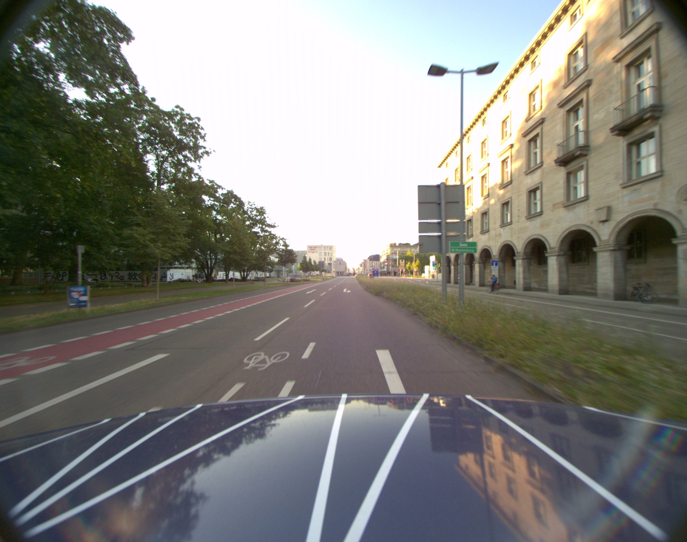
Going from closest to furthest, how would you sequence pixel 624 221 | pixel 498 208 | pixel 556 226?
pixel 624 221, pixel 556 226, pixel 498 208

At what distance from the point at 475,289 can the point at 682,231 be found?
15.6 meters

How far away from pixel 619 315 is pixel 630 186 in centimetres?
759

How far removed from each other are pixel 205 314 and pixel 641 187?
2260 centimetres

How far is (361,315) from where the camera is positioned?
9.50m

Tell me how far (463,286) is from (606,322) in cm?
2231

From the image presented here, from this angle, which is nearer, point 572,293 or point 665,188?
point 665,188

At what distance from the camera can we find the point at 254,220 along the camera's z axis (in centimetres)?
4097

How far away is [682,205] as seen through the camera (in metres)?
10.9

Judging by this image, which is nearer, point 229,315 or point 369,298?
point 229,315

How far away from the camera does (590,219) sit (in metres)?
15.1

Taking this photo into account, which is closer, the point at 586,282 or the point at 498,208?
the point at 586,282

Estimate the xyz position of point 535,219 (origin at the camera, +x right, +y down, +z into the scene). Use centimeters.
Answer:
(1561, -442, 1979)

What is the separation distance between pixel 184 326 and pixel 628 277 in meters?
25.8

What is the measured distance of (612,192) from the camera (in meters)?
13.8

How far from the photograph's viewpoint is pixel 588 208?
1530 centimetres

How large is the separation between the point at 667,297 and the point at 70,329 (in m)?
29.1

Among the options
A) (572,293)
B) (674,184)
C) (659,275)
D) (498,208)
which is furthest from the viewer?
(498,208)

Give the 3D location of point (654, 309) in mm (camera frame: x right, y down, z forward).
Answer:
(14550, 1667, 11347)

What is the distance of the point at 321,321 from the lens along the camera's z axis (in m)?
8.55

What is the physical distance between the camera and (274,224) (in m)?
44.8

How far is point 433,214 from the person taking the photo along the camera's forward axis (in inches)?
398

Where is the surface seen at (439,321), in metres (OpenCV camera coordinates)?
(2.69, 1.38, 6.88)
